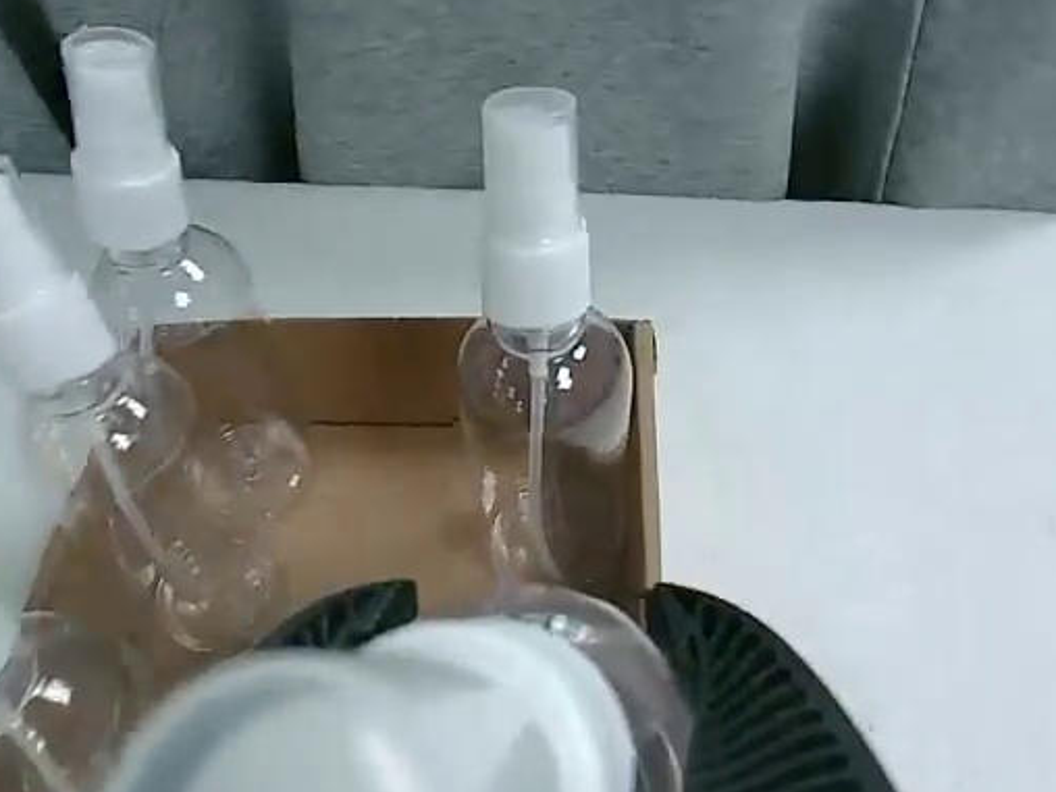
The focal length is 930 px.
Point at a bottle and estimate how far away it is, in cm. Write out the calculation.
Position in the image: (142, 404)
Edges: (40, 451), (159, 360)
Size in pixels = √((159 − 40)² + (451 − 360)²) = 150 px
Actual size ≈ 3.3 cm
Distance = focal length × actual size ÷ size in pixels = 930 × 3.3 ÷ 150 = 20.5 cm
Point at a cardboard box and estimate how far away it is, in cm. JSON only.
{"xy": [387, 512], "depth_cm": 30.2}
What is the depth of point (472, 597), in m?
0.284
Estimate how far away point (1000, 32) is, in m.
0.300
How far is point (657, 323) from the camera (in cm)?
34.9
